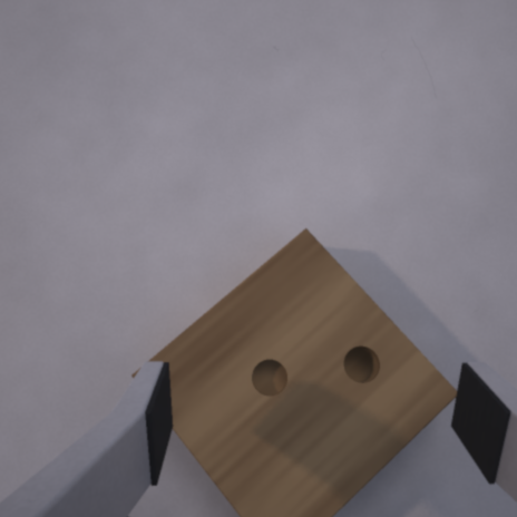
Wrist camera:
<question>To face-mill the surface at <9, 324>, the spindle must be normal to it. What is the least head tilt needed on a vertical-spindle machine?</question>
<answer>0°</answer>
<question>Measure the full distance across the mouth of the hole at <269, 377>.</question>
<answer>0.010 meters</answer>
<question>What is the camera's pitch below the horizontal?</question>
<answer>76°</answer>
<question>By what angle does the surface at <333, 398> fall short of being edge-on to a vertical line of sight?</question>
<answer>90°</answer>
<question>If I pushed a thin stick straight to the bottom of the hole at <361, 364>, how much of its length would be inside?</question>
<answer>0.009 meters</answer>
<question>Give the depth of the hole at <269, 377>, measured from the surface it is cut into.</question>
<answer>0.005 meters</answer>
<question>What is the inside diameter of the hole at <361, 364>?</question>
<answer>0.010 meters</answer>
